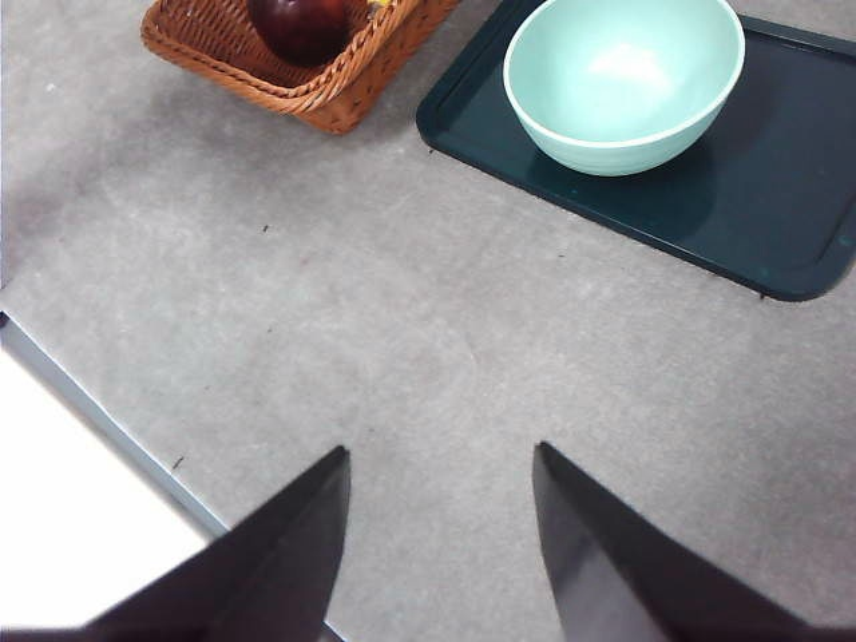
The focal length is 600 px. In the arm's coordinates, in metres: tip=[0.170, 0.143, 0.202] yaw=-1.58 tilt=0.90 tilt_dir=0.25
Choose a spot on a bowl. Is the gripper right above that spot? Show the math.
Bowl: at (617, 83)
Where the gripper would land: (556, 565)
Offset right in the picture ~ 0.061 m
Offset up in the picture ~ 0.274 m
Picture right, in the arm's axes = (cos(yaw), sin(yaw)) = (cos(-1.58), sin(-1.58)) = (-0.009, -1.000)
Picture up, in the arm's axes = (-sin(yaw), cos(yaw)) = (1.000, -0.009)
Move = offset right * picture right + offset up * picture up = 0.061 * (-0.009, -1.000) + 0.274 * (1.000, -0.009) = (0.273, -0.063) m
Goal = tip + move = (0.170, 0.143) + (0.273, -0.063) = (0.443, 0.080) m
Length of the move = sqrt(0.273**2 + (-0.063)**2) = 0.280 m
Lined up (within 0.02 m)? 0.280 >= 0.02, so no
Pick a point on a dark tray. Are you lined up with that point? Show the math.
Dark tray: at (753, 206)
Where the gripper would land: (556, 565)
Offset right in the picture ~ 0.118 m
Offset up in the picture ~ 0.174 m
Picture right, in the arm's axes = (cos(yaw), sin(yaw)) = (cos(-1.58), sin(-1.58)) = (-0.009, -1.000)
Picture up, in the arm's axes = (-sin(yaw), cos(yaw)) = (1.000, -0.009)
Move = offset right * picture right + offset up * picture up = 0.118 * (-0.009, -1.000) + 0.174 * (1.000, -0.009) = (0.173, -0.120) m
Goal = tip + move = (0.170, 0.143) + (0.173, -0.120) = (0.343, 0.023) m
Length of the move = sqrt(0.173**2 + (-0.120)**2) = 0.211 m
Lined up (within 0.02 m)? 0.211 >= 0.02, so no
